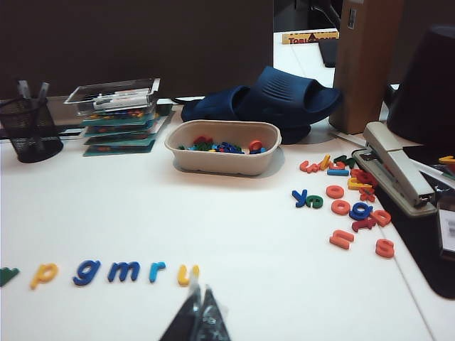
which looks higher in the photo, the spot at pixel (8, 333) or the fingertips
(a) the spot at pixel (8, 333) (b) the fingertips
b
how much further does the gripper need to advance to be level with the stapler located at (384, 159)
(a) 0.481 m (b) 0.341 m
b
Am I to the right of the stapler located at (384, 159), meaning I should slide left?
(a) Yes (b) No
b
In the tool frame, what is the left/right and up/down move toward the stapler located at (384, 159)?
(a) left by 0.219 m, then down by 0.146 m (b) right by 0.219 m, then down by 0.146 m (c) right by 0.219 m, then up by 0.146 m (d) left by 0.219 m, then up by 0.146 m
b
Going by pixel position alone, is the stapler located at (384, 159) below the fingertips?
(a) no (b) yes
a
